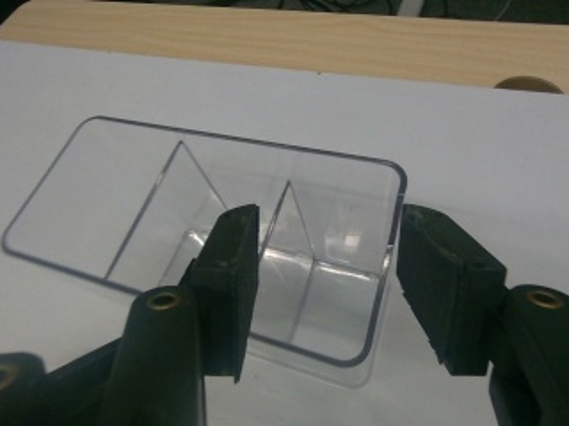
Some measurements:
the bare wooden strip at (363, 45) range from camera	32 cm.
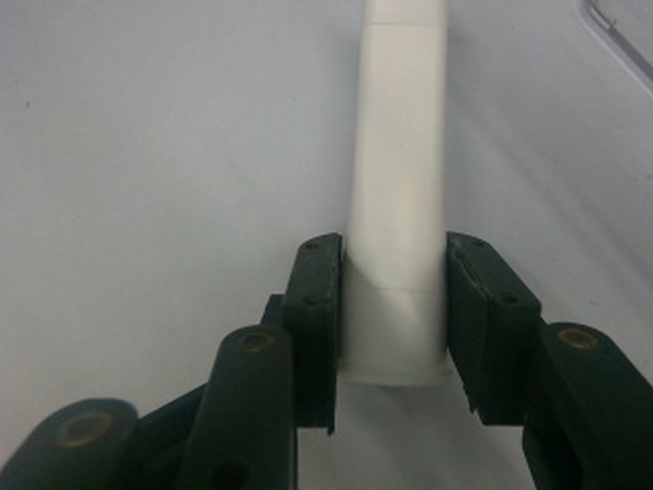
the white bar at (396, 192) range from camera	8 cm.
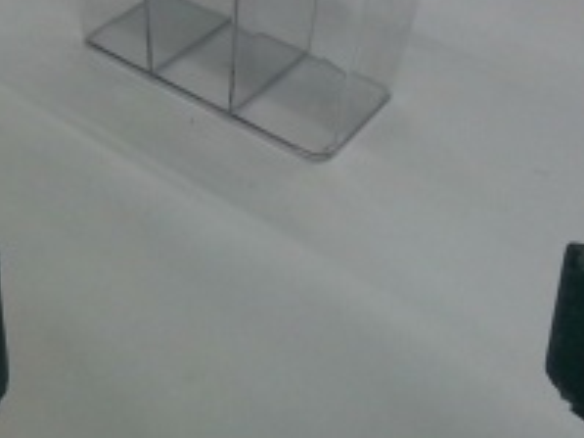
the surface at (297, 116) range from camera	23 cm.
